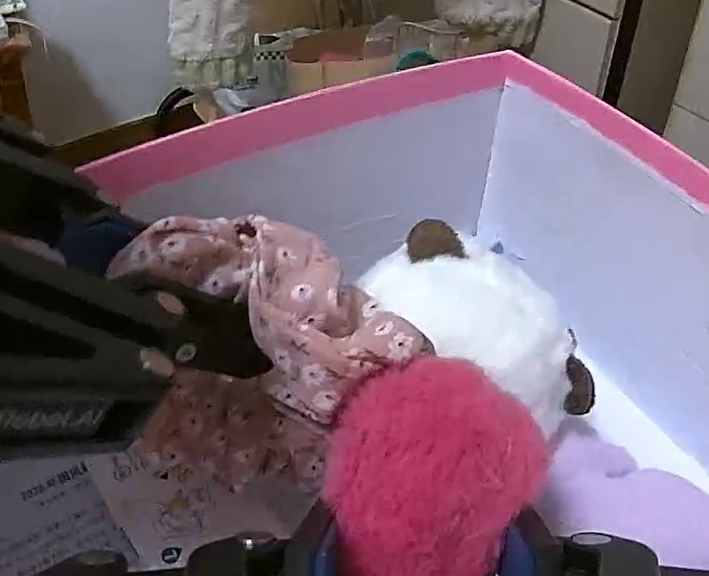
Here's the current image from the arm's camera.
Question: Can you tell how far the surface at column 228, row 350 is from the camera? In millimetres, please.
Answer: Approx. 166 mm.

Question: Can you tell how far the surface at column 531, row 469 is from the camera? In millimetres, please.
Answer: Approx. 126 mm.

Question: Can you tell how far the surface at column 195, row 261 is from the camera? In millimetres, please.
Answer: Approx. 167 mm.

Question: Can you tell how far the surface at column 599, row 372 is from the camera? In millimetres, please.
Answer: Approx. 284 mm.

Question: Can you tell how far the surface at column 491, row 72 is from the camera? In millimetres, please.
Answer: Approx. 271 mm.

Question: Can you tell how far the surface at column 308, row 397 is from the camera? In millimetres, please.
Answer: Approx. 164 mm.

